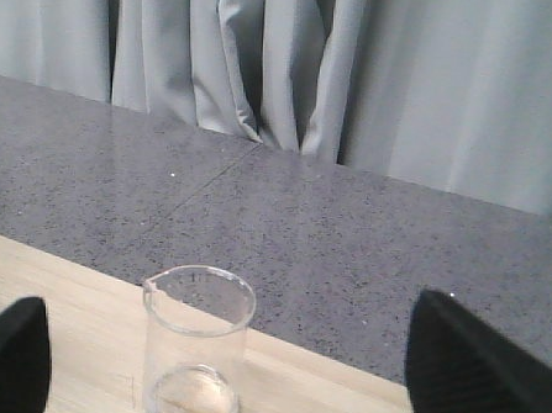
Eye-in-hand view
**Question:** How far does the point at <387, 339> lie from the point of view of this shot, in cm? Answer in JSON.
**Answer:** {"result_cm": 38.4}

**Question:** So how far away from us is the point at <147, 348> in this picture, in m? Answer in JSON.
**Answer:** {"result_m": 0.262}

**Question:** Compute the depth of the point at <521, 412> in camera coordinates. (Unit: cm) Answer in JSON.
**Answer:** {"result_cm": 8.2}

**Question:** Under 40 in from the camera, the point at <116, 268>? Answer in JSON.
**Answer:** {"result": true}

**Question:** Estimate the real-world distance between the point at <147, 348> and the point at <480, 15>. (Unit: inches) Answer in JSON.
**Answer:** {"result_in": 17.5}

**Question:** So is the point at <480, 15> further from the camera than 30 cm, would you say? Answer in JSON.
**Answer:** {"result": true}

